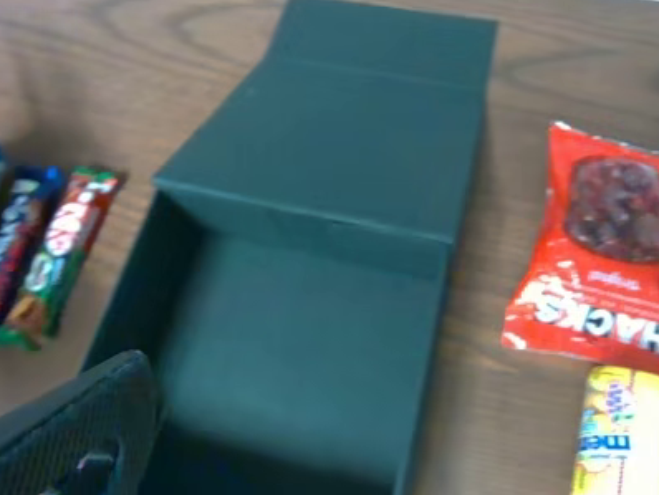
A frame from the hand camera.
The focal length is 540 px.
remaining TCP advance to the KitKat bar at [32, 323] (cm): 23.1
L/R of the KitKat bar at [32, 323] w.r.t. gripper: left
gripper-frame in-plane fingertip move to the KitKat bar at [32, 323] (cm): 26.6 to the left, then 16.7 down
